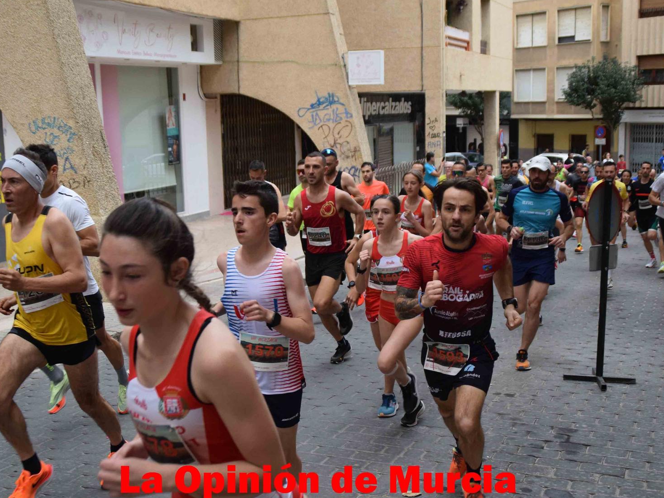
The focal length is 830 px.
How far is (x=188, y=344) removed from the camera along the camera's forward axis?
2420mm

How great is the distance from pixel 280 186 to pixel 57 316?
20.5 meters

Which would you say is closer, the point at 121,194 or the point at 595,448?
the point at 595,448

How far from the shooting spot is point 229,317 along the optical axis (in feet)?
15.6

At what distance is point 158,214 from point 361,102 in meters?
22.0

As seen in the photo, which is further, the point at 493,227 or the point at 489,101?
the point at 489,101

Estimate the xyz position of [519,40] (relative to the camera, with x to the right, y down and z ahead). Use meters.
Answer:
(11.49, -12.85, 51.37)

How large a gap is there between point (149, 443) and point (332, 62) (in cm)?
1729

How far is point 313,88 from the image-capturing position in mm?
19392

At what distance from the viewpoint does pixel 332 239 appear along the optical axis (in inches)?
332

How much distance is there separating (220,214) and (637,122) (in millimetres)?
33323

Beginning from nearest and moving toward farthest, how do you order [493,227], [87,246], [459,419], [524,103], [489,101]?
1. [459,419]
2. [87,246]
3. [493,227]
4. [489,101]
5. [524,103]

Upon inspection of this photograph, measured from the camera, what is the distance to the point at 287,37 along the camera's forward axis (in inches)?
772

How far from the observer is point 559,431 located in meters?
6.30

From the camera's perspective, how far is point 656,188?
12.3m

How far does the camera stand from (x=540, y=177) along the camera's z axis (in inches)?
328

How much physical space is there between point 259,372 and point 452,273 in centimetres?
125

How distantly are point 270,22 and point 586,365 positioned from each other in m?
13.9

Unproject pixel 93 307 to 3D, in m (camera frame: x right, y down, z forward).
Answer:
(-1.71, 0.42, 5.91)

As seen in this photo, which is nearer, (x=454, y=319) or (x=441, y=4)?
(x=454, y=319)

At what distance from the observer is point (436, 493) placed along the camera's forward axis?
16.9 feet

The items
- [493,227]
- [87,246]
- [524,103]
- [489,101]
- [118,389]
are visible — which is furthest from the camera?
[524,103]

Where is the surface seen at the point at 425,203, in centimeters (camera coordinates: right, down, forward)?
(104, -51, 924)
